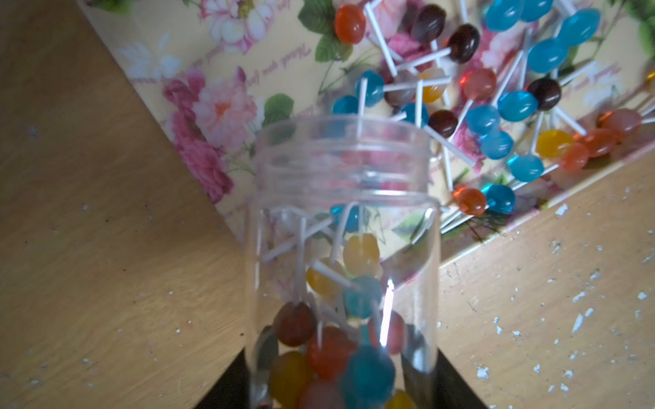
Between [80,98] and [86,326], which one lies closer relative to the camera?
[80,98]

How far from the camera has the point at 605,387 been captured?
0.173 m

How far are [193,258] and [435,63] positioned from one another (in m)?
0.164

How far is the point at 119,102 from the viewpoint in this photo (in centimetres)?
11.4

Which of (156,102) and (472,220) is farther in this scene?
(472,220)

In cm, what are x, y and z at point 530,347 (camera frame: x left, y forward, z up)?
(-13.6, 16.1, -9.2)

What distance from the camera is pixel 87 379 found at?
148 millimetres

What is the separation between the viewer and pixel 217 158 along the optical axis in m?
0.119

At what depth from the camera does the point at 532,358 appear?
0.535 ft

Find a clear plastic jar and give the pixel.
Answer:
[340,198]

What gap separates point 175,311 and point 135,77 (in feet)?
0.400

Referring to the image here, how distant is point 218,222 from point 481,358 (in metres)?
0.194

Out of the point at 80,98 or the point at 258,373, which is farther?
the point at 80,98

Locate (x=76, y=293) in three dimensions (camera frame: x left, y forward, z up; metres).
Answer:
(0.153, 0.136, -0.048)

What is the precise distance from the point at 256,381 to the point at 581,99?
19.2 cm

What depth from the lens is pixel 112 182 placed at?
0.123m

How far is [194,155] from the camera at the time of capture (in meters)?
0.118

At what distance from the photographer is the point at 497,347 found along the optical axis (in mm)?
159
